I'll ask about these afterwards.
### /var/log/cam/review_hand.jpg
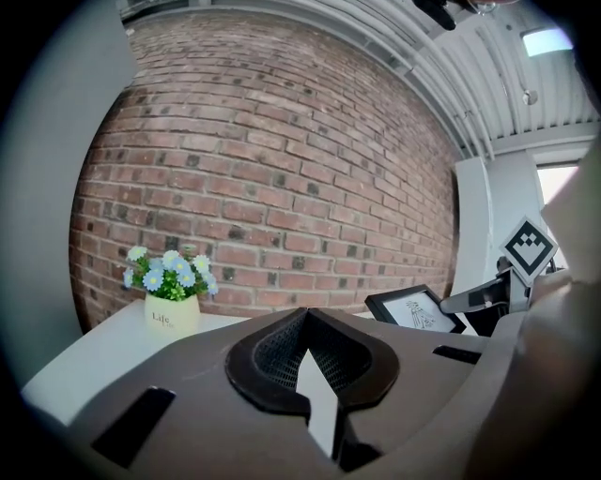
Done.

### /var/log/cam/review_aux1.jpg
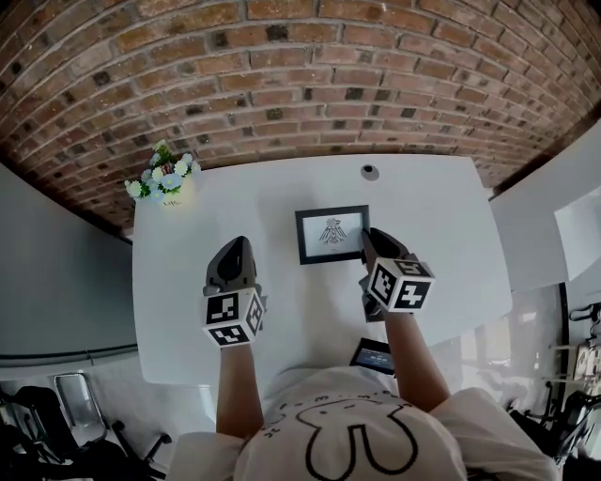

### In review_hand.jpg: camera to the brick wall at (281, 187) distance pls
roughly 393 mm

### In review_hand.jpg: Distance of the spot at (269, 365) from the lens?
roughly 62 mm

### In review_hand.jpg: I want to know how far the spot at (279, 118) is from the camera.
roughly 377 mm

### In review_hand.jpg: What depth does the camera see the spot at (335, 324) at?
roughly 79 mm

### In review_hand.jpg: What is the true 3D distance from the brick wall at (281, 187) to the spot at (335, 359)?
roughly 401 mm

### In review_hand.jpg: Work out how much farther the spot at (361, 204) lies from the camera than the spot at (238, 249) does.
roughly 133 mm

